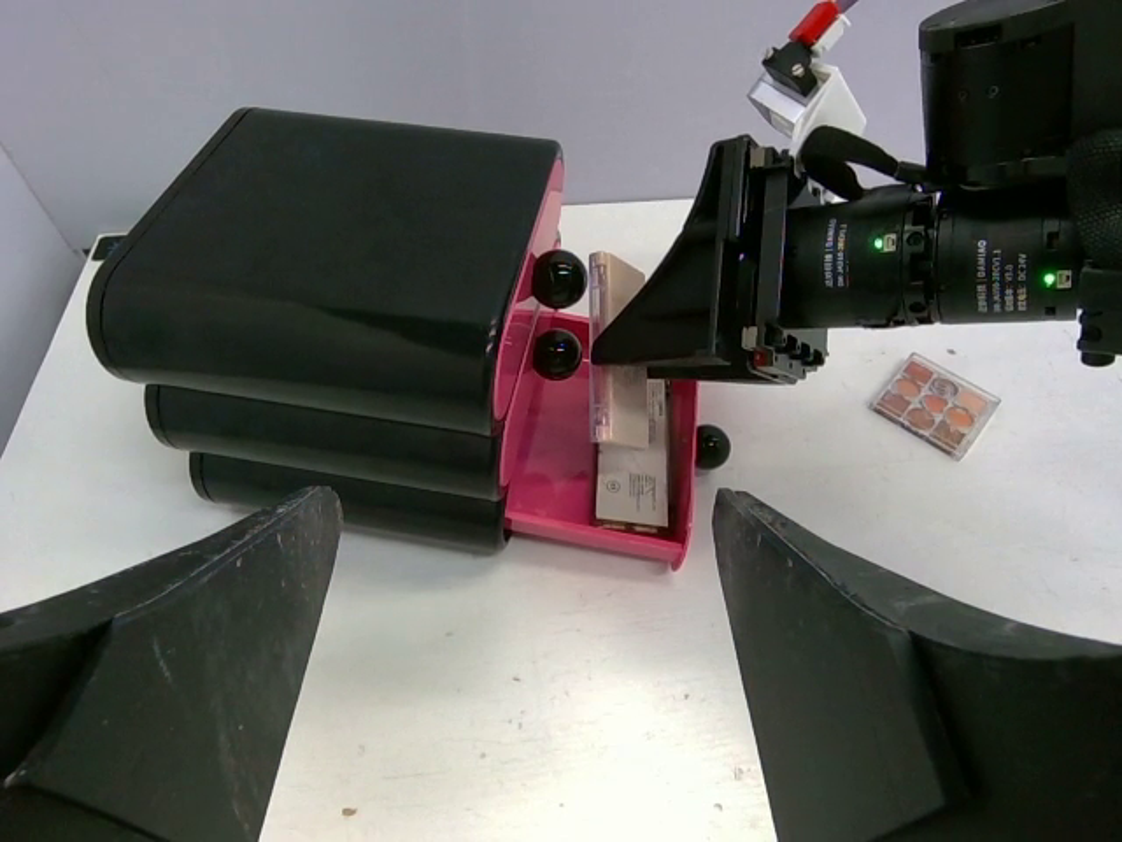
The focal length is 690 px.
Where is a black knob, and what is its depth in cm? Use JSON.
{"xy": [558, 271], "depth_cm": 35.0}
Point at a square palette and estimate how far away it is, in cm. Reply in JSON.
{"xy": [930, 402], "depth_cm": 50.5}
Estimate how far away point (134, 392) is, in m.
0.51
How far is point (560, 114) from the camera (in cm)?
57.5
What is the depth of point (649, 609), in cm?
41.1
